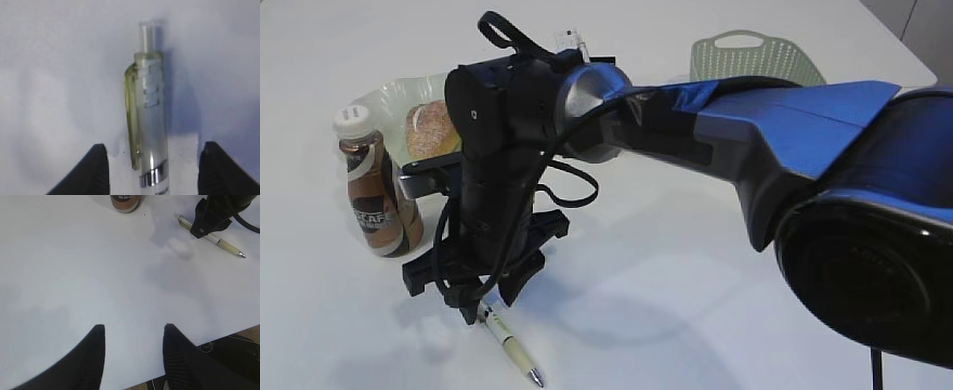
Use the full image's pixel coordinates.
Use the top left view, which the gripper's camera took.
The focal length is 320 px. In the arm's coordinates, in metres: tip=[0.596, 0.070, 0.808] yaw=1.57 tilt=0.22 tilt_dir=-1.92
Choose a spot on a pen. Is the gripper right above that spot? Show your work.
Pen: pixel (152, 156)
Where the gripper would land: (151, 150)
Error right in the image: about 0.000 m
Error up in the image: about -0.003 m
Image right, in the arm's axes = (cos(yaw), sin(yaw)) = (cos(1.57), sin(1.57)) = (0.001, 1.000)
Image up, in the arm's axes = (-sin(yaw), cos(yaw)) = (-1.000, 0.001)
Move = error right * image right + error up * image up = 0.000 * (0.001, 1.000) + (-0.003) * (-1.000, 0.001) = (0.003, 0.000) m
Goal = tip + move = (0.596, 0.070) + (0.003, 0.000) = (0.599, 0.070) m
Length of the move = sqrt(0.003^2 + 0.000^2) = 0.003 m
Lined up (within 0.02 m)? 0.003 < 0.02, so yes
